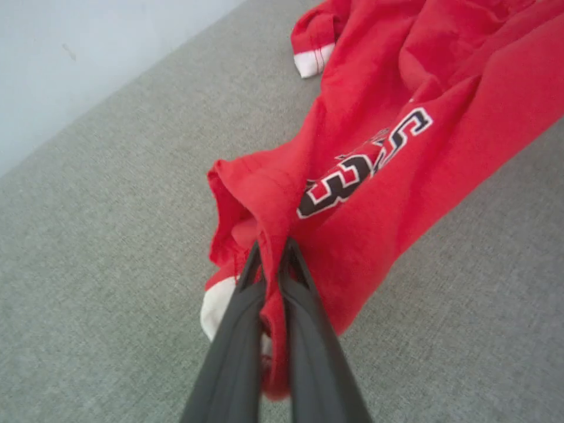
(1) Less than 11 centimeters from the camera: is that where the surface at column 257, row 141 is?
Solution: No.
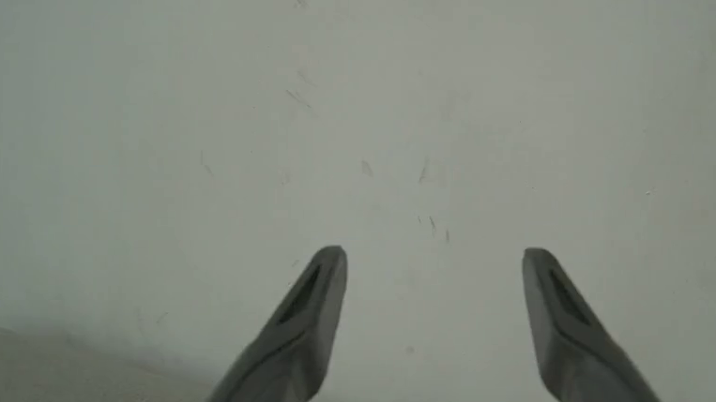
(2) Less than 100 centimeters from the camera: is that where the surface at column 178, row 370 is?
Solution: Yes.
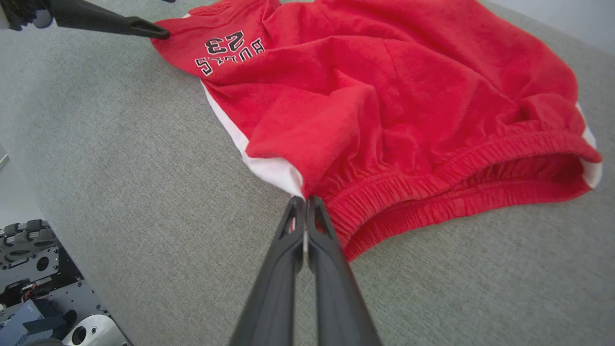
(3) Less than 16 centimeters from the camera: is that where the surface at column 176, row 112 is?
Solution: No.
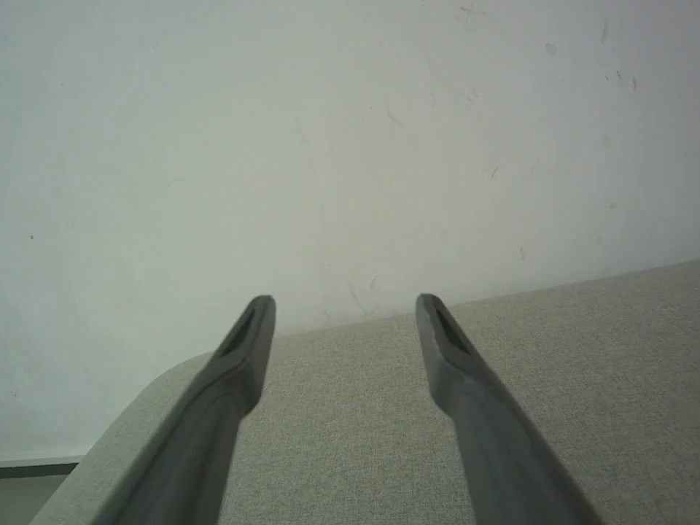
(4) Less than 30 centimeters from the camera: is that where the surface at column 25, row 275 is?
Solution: No.
